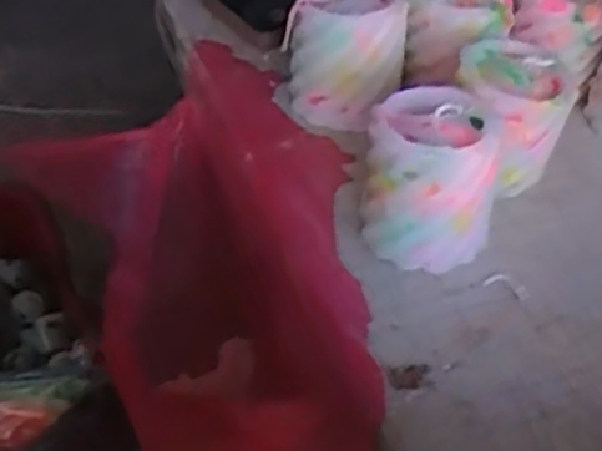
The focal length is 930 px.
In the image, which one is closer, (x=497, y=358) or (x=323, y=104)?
(x=497, y=358)

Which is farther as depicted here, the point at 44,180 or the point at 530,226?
the point at 44,180

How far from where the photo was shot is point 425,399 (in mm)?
426

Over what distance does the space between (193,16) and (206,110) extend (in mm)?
103

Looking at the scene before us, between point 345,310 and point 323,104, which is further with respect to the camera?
point 323,104

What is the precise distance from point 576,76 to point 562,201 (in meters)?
0.10

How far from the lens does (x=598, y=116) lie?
57.3 cm

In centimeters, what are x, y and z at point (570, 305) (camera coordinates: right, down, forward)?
(13.9, 4.2, 46.7)

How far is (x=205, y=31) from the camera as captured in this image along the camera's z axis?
655 millimetres

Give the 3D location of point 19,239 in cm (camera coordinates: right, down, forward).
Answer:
(-35.6, 1.8, 122.2)

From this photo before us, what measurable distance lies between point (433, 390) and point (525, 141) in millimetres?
153

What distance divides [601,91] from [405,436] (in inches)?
10.87

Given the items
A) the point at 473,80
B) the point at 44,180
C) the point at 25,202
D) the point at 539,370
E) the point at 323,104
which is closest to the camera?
the point at 539,370

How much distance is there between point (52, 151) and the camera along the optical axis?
641mm

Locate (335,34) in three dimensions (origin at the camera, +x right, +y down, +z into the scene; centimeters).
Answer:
(2.1, -11.1, 53.9)

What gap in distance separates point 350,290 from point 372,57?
0.15 m

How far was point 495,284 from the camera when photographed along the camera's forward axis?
0.48m

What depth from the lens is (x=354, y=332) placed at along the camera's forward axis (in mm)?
458

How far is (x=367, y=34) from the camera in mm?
539

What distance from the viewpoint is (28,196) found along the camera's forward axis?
1.20 m

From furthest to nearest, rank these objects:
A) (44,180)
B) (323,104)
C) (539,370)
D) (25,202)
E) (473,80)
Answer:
(25,202)
(44,180)
(323,104)
(473,80)
(539,370)

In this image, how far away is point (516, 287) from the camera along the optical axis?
0.47 metres

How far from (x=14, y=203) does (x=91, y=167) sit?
606 millimetres
